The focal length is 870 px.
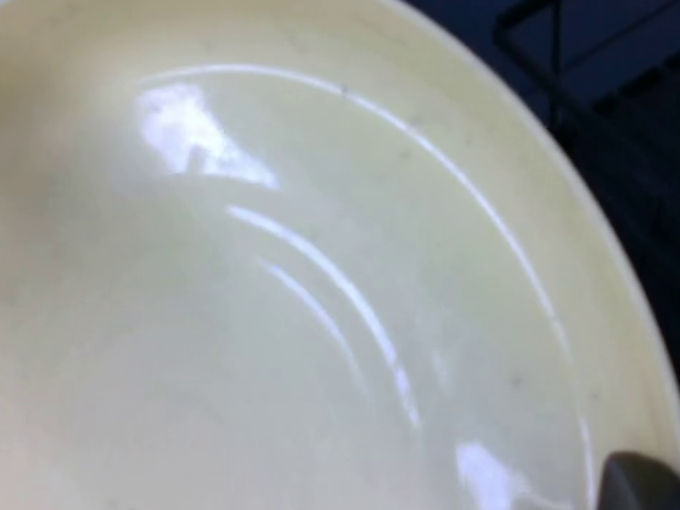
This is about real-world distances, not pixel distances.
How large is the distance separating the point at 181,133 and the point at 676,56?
0.412m

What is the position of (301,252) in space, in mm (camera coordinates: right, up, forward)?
(-7, 0, 169)

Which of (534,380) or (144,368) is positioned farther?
(144,368)

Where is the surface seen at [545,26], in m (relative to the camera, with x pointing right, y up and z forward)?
(0.131, 0.145, 0.564)

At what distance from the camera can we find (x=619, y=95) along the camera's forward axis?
0.509 metres

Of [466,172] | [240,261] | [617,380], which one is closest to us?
[617,380]

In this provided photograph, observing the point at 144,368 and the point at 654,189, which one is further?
the point at 654,189

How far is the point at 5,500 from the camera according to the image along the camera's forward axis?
0.184 m

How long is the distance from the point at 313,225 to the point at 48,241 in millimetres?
62

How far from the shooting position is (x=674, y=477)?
106 mm

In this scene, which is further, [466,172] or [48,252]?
[48,252]

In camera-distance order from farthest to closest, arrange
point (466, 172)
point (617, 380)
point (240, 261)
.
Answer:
point (240, 261) > point (466, 172) > point (617, 380)

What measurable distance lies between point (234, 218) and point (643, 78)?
0.401m

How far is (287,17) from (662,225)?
0.345m

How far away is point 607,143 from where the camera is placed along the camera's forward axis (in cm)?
48.6

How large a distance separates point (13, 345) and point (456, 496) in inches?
4.00

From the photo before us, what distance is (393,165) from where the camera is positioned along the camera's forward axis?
0.527ft

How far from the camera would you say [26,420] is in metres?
0.185

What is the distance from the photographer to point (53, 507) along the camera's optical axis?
0.180 meters

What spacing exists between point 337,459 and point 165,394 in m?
0.039

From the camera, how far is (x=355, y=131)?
0.164 metres

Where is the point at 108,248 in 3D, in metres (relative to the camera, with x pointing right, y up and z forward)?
(-0.049, 0.001, 0.185)

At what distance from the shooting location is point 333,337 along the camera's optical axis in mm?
165
